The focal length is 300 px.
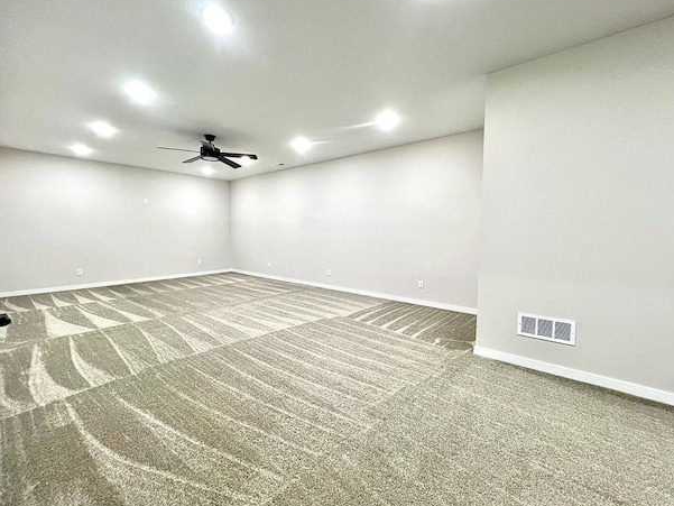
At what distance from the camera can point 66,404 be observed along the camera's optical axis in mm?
2298

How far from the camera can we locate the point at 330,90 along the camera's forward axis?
11.1 ft

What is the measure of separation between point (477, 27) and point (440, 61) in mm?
476

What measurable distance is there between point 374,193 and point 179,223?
5.29 m

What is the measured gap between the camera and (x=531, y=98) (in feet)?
9.27

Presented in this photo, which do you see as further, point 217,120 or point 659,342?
point 217,120

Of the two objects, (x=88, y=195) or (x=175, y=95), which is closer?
(x=175, y=95)

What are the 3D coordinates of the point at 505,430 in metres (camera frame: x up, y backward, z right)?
(-1.19, -2.03, 1.13)

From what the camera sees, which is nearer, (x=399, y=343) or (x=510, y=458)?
(x=510, y=458)

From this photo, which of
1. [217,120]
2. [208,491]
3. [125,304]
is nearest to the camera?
[208,491]

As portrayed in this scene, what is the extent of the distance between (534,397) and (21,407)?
3.88 metres

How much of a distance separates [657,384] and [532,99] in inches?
102

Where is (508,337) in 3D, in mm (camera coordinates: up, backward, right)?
(-833, -2993, 1702)

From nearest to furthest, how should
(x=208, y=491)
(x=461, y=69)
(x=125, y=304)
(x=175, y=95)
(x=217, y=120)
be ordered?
1. (x=208, y=491)
2. (x=461, y=69)
3. (x=175, y=95)
4. (x=217, y=120)
5. (x=125, y=304)

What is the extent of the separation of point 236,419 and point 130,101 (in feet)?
12.3

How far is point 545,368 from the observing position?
2790mm

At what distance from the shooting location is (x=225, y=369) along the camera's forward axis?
284 cm

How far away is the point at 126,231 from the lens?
23.1 ft

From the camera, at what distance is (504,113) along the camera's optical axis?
9.75ft

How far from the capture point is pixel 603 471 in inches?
66.8

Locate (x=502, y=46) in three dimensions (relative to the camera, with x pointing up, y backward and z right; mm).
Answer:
(1772, -2588, 1426)

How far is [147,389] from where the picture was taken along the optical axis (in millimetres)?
2502

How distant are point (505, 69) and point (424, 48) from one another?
3.09 ft
